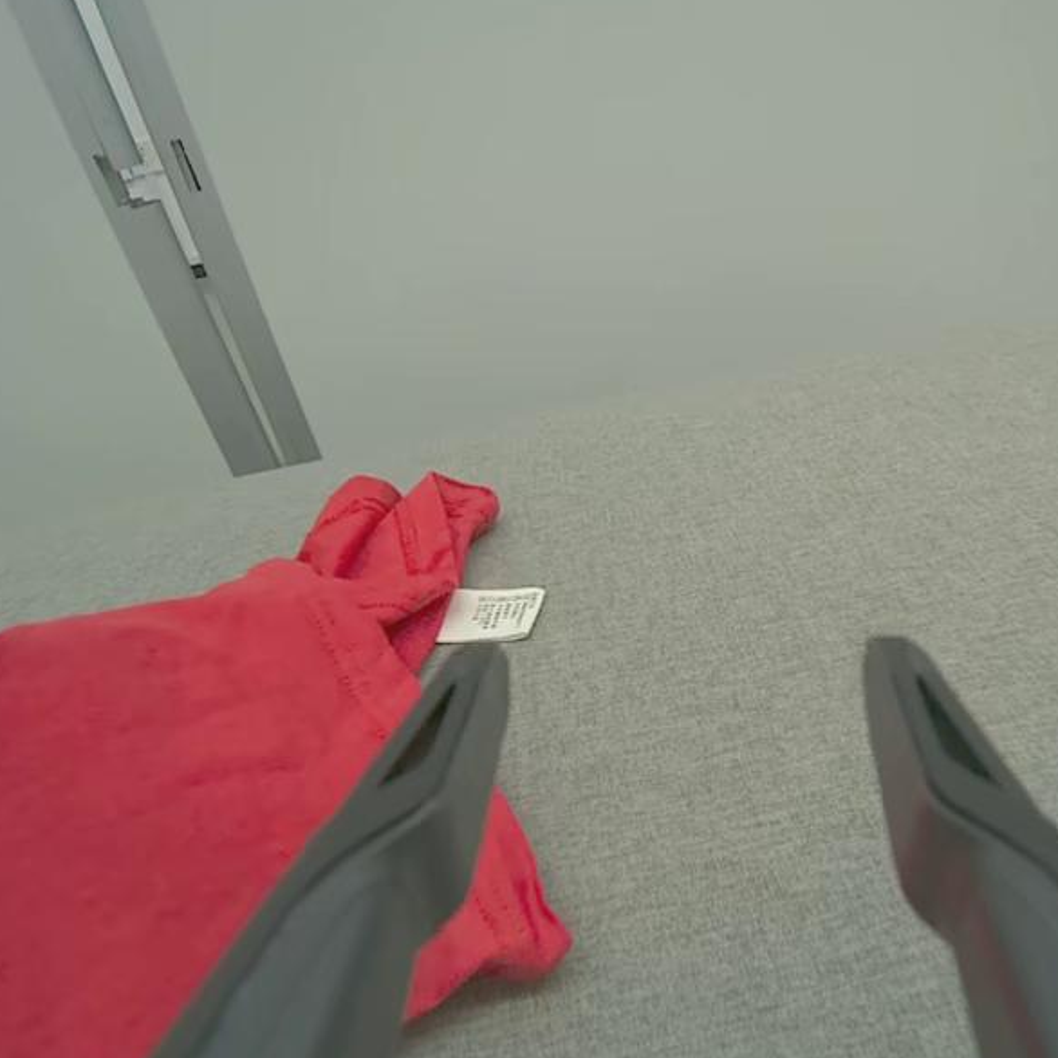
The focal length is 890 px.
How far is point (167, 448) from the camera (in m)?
0.73
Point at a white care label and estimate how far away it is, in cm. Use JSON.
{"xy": [495, 612], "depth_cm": 29.5}
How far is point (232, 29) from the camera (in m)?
0.59
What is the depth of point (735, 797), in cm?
22.3
